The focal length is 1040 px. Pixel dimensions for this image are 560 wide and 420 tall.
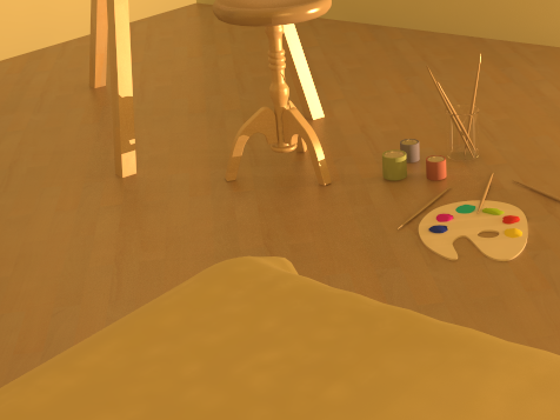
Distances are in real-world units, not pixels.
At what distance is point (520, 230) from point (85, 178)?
1394 mm

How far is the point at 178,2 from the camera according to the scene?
18.1 feet

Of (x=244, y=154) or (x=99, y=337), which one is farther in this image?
(x=244, y=154)

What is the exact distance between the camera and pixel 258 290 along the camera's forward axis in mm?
1638

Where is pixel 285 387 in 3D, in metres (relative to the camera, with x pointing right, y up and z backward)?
(0.01, -0.23, -1.39)

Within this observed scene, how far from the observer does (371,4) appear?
487cm

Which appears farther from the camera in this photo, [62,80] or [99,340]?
[62,80]

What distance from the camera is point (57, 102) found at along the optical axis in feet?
13.5

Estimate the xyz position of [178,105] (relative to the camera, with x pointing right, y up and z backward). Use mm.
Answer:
(-383, 397, -3958)

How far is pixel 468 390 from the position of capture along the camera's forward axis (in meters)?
1.34

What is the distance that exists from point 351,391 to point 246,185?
184 cm

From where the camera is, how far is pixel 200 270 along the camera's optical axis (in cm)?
268

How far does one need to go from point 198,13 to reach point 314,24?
717 mm

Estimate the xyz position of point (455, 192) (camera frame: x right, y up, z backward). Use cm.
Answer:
(51, 5, -299)

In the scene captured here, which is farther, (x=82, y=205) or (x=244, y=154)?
(x=244, y=154)

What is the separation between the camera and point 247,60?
4.47 meters

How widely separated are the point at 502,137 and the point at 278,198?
83 centimetres

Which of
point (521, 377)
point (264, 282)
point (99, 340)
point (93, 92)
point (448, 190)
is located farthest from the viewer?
point (93, 92)

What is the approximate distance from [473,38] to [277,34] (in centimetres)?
174

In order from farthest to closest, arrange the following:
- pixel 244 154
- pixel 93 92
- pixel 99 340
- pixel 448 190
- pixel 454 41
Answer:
1. pixel 454 41
2. pixel 93 92
3. pixel 244 154
4. pixel 448 190
5. pixel 99 340

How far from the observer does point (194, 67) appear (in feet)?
14.5

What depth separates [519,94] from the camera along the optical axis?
12.4 ft

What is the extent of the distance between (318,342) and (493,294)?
1.04 m
